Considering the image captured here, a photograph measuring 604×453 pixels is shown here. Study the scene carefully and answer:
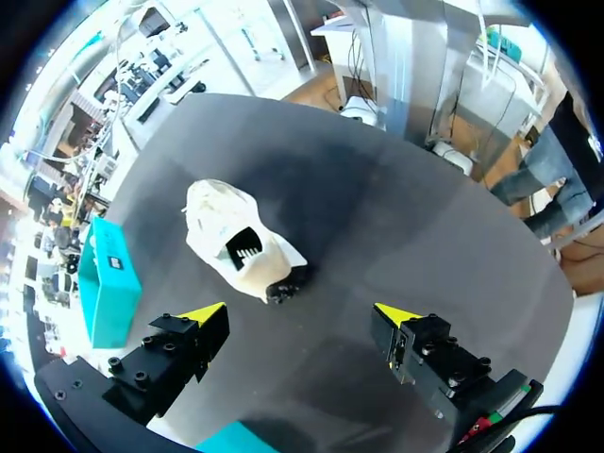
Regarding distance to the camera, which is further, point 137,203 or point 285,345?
point 137,203

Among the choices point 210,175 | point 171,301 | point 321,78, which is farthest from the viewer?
point 321,78

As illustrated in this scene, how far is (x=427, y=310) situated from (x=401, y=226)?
0.135 m

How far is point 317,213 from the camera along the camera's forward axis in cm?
32.8

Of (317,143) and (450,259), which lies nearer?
(450,259)

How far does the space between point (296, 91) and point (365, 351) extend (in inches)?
75.77

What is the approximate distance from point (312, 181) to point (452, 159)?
0.775 metres

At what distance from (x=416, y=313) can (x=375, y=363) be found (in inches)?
3.76

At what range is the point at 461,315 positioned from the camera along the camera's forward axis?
0.689ft

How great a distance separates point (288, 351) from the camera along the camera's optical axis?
10.78 inches

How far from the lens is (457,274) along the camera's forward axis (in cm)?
23.2

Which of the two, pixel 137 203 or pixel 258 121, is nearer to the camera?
pixel 258 121

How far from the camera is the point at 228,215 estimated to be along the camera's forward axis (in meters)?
0.276

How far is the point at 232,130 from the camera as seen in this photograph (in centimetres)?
46.7

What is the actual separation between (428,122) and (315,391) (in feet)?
2.761

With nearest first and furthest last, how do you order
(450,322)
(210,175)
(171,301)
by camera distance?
(450,322), (171,301), (210,175)

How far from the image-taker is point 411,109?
0.494 meters

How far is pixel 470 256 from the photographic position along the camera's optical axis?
230 millimetres

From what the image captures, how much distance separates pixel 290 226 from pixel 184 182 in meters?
0.346

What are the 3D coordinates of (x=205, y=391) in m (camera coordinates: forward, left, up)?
(0.284, 0.200, -0.337)

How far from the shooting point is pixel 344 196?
1.057 feet

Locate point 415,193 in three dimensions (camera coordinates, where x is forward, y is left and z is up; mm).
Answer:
(287, -191, 62)

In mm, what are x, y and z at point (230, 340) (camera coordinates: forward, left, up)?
(305, 124, -195)
